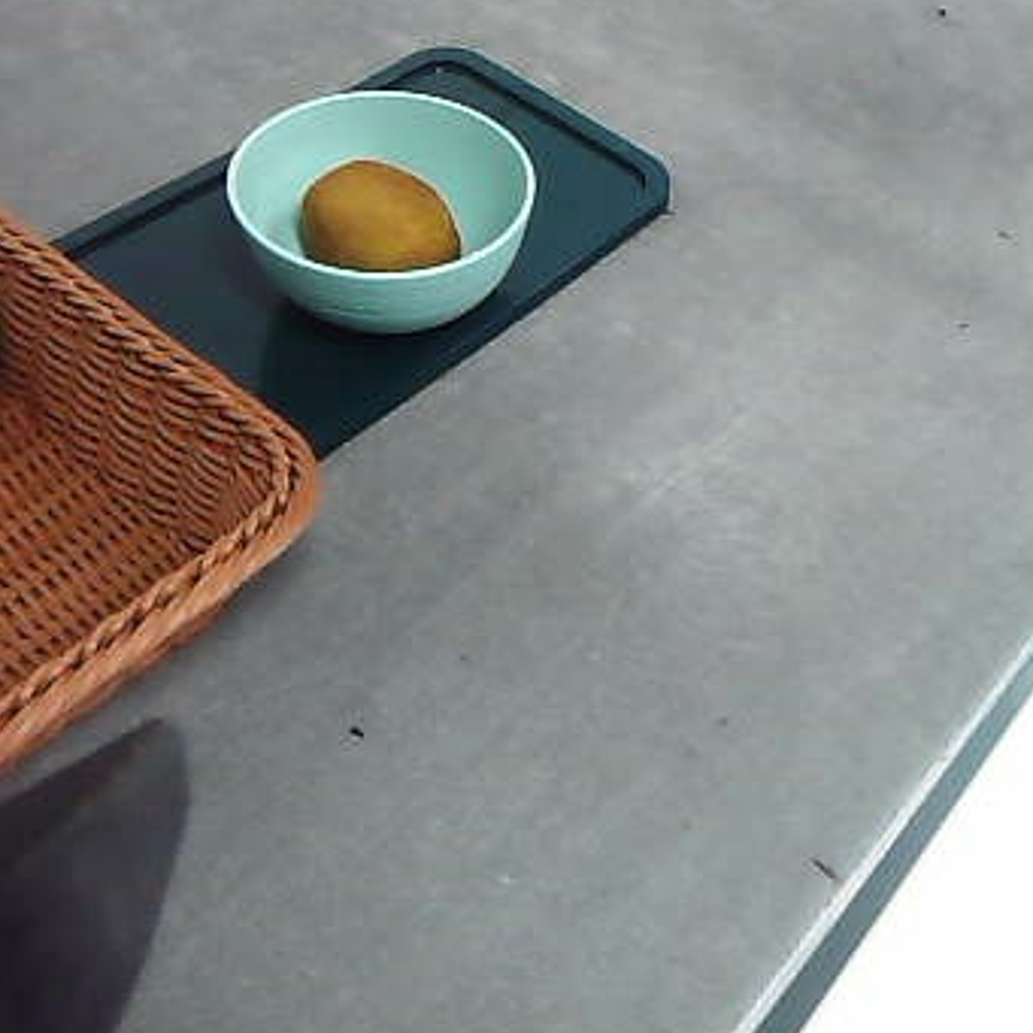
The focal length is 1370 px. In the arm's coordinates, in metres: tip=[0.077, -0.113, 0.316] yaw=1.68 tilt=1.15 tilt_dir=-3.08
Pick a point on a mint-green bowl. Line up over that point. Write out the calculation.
Mint-green bowl: at (362, 298)
Going straight down, the gripper lands: below the picture
Error right in the picture ≈ -0.112 m
Error up in the picture ≈ 0.348 m
Picture right, in the arm's axes = (cos(yaw), sin(yaw)) = (cos(1.68), sin(1.68)) = (-0.109, 0.994)
Picture up, in the arm's axes = (-sin(yaw), cos(yaw)) = (-0.994, -0.109)
Move = error right × picture right + error up × picture up = -0.112 × (-0.109, 0.994) + 0.348 × (-0.994, -0.109) = (-0.334, -0.149) m
Target = tip + move = (0.077, -0.113) + (-0.334, -0.149) = (-0.257, -0.262) m
Length of the move = √((-0.334)² + (-0.149)²) = 0.366 m
Lined up already (within 0.02 m)? 0.366 ≥ 0.02, so no
